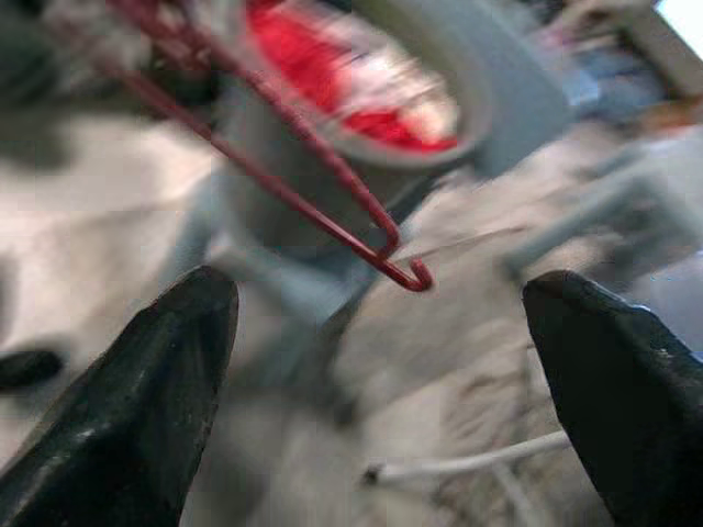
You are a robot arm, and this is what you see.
| measured depth of point 134,284 (centimeters) | 88.9 |
| point 134,284–point 545,337 distance (centimeters) | 92.9 |
| point 79,120 distance from point 6,230 (centimeters) | 30.1 |
